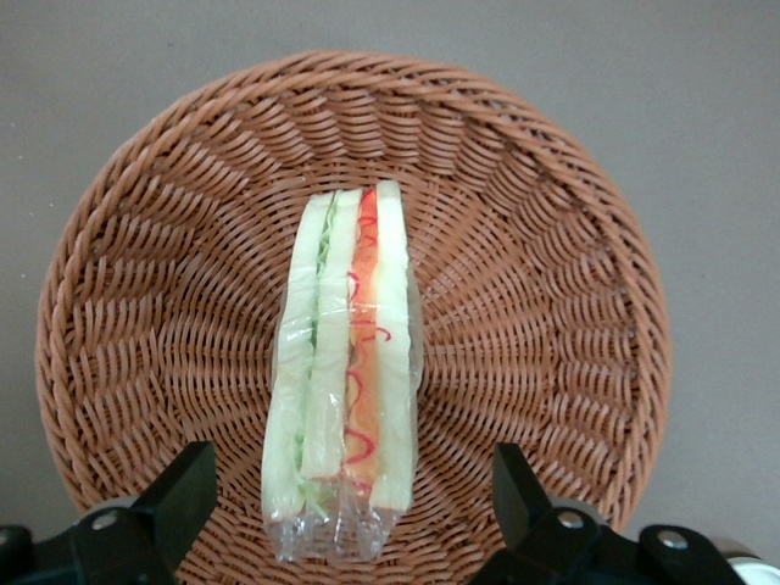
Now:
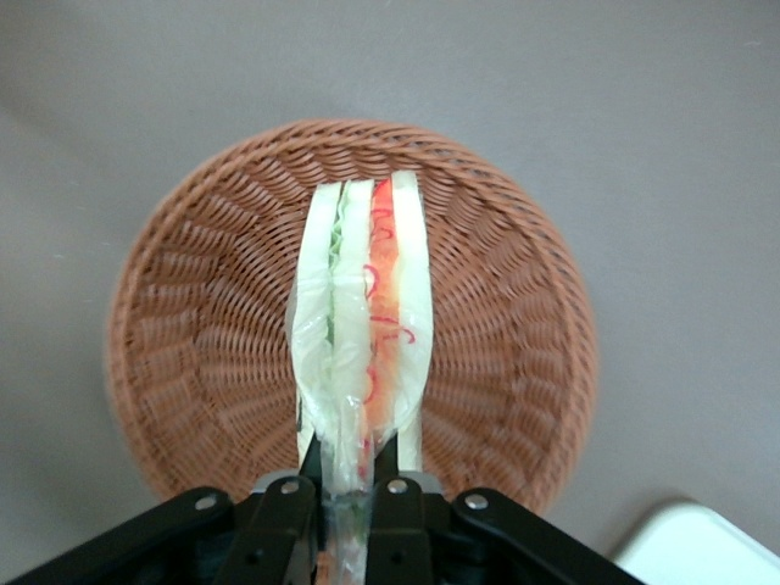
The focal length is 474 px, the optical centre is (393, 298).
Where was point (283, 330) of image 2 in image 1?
[271, 326]
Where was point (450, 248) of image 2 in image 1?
[486, 233]
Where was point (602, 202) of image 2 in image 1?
[663, 190]
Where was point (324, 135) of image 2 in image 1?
[343, 72]
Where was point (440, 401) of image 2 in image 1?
[460, 420]
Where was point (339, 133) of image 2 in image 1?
[362, 71]
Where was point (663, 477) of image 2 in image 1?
[714, 519]
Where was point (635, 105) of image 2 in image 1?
[708, 76]
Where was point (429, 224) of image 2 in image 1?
[462, 203]
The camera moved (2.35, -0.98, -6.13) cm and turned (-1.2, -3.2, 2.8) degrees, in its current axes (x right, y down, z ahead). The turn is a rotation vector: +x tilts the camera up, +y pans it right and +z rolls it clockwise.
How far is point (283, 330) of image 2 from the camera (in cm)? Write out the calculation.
Match in image 1: (271, 326)
Lens distortion: small
Without the rotation = (271, 326) rotated by (1.2, 3.2, -2.8) degrees = (300, 321)
Disparity in x = 300 - 283 = 17 px
Pixels from centre = 300 - 393 = -93 px
Depth = (focal length × move right - pixels from centre × move ahead) / disparity = (474 × 2.35 - (-93) × (-6.13)) / 17 = (1113.9 - 570.09) / 17 = 543.81 / 17 = 32.0 cm
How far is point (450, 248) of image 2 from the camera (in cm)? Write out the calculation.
Match in image 1: (486, 233)
Lens distortion: small
Without the rotation = (486, 233) rotated by (1.2, 3.2, -2.8) degrees = (511, 217)
Disparity in x = 511 - 450 = 61 px
Pixels from centre = 511 - 393 = 118 px
Depth = (focal length × move right - pixels from centre × move ahead) / disparity = (474 × 2.35 - 118 × (-6.13)) / 61 = (1113.9 - (-723.34)) / 61 = 1837.24 / 61 = 30.1 cm
